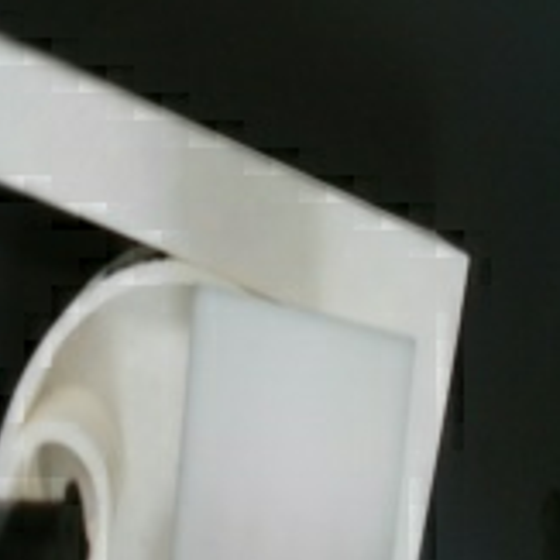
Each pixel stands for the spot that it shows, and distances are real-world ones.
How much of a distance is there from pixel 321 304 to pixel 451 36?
2.82 inches

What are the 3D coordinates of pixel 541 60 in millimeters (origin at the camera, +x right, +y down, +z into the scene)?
(88, -42, 184)

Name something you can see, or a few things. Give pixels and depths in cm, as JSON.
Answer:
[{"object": "rail", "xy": [163, 166], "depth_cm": 14.7}, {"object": "leg", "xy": [300, 441], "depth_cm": 8.7}]

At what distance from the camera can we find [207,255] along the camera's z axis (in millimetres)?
151

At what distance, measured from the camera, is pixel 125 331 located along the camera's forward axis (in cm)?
17.1

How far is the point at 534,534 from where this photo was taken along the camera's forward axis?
200 mm

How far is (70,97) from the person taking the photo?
143 millimetres

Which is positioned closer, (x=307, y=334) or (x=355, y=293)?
(x=307, y=334)

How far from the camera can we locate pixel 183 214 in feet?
0.489

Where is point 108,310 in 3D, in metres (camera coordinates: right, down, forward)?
(-0.054, 0.005, 0.170)

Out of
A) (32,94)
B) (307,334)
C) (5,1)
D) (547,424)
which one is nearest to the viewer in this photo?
(307,334)

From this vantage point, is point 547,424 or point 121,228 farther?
point 547,424

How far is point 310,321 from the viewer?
0.085 metres

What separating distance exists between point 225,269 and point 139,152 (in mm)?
29

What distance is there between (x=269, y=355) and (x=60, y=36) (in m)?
0.120

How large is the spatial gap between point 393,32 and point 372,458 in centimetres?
11.2

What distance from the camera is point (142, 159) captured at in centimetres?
14.6

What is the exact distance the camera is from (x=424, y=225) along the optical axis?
186 millimetres
